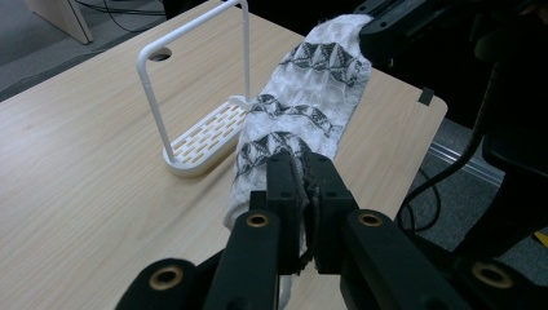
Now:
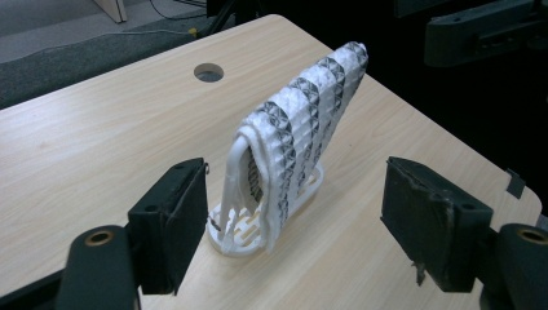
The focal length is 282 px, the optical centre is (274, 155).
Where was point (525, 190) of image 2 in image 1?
[433, 98]
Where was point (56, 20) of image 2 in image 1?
[26, 51]
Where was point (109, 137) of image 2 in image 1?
[81, 113]
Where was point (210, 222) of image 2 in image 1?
[166, 154]
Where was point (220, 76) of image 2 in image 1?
[169, 55]
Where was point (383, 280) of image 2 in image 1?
hidden
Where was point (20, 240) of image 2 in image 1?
[23, 191]
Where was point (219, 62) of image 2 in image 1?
[166, 44]
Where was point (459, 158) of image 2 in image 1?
[378, 84]
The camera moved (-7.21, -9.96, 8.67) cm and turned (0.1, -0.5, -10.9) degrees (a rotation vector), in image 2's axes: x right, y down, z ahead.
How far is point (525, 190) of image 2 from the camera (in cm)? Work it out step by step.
Match in image 1: (433, 98)
Lens distortion: small
Corrected for the turn = (433, 98) rotated by (-0.1, 0.5, 10.9) degrees = (444, 130)
Shift in x = 444 - 525 = -81 px
Pixels from centre = 444 - 274 = 170 px
Depth = (focal length * move right - pixels from centre * move ahead) / shift = (282 * (-7.21) - 170 * 8.67) / (-81) = (-2033.22 - 1473.9) / (-81) = -3507.12 / (-81) = 43.3 cm
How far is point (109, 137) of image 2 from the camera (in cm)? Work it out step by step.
Match in image 1: (81, 113)
Lens distortion: small
Corrected for the turn = (81, 113) rotated by (-0.1, 0.5, 10.9) degrees = (96, 78)
Shift in y = 78 - 137 = -59 px
Pixels from centre = 78 - 155 = -77 px
Depth = (focal length * move down - pixels from centre * move ahead) / shift = (282 * (-9.96) - (-77) * 8.67) / (-59) = (-2808.72 - (-667.59)) / (-59) = -2141.13 / (-59) = 36.3 cm
